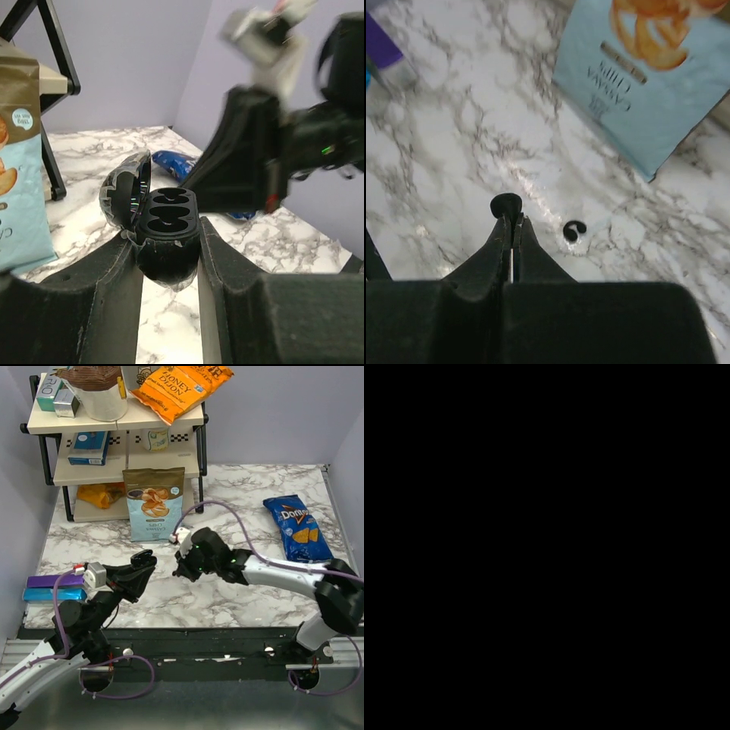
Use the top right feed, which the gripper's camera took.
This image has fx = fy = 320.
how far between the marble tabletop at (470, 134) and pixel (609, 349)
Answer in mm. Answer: roughly 420 mm
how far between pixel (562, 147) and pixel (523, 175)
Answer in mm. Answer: roughly 62 mm
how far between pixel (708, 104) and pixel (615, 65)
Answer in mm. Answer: roughly 96 mm
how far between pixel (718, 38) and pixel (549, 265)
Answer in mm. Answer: roughly 258 mm
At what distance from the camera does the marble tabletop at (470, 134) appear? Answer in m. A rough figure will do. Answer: I'd estimate 0.43 m.
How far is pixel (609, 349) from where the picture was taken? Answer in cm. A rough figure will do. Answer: I'd estimate 3 cm.
